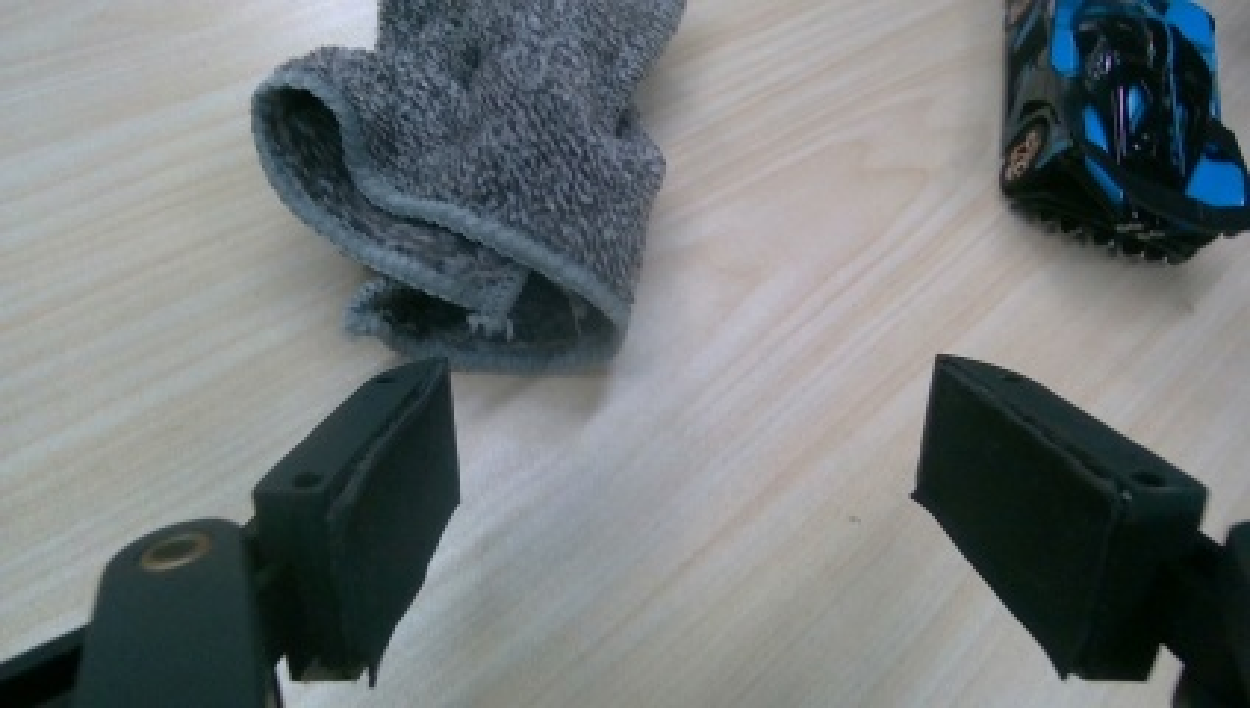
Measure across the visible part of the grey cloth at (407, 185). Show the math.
True size ≈ 8.5 cm
Edges: (272, 185), (658, 185)
Apparent size = 658 - 272 = 386 px
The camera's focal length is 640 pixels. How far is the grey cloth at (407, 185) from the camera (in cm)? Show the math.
Depth = focal length * true size / apparent size = 640 * 8.5 / 386 = 14.1 cm
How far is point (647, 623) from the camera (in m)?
0.144
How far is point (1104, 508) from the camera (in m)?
0.065
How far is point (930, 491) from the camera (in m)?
0.096
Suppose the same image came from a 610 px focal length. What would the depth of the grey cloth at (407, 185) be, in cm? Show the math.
Depth = focal length * true size / apparent size = 610 * 8.5 / 386 = 13.4 cm
